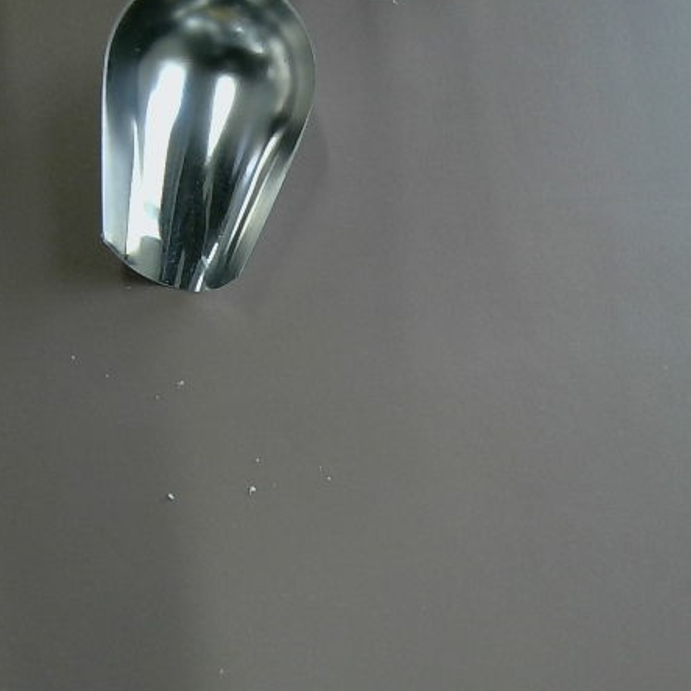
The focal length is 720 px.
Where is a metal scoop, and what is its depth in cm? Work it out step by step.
Position in the image: (209, 70)
Edges: (104, 114), (307, 119)
Size in pixels = √((307 - 104)² + (119 - 114)²) = 203 px
True size ≈ 9.4 cm
Distance = focal length × true size / size in pixels = 720 × 9.4 / 203 = 33.3 cm
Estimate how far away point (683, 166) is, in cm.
38.8
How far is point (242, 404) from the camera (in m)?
0.360
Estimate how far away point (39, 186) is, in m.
0.362
